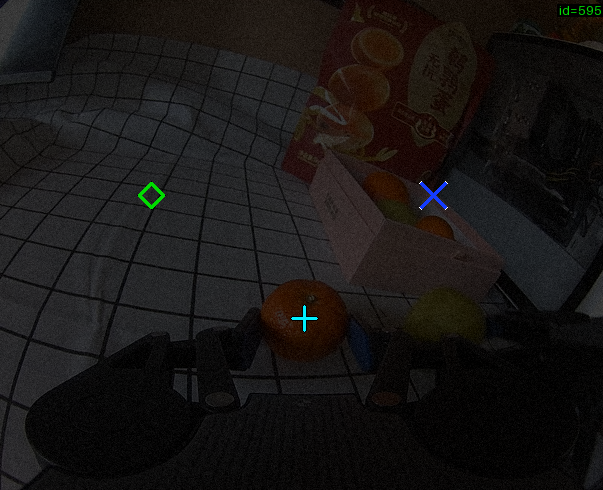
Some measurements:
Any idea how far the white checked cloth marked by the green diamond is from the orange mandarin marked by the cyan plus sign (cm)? 20.7cm
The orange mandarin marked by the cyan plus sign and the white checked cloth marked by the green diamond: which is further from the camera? the white checked cloth
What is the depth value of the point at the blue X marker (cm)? 42.0cm
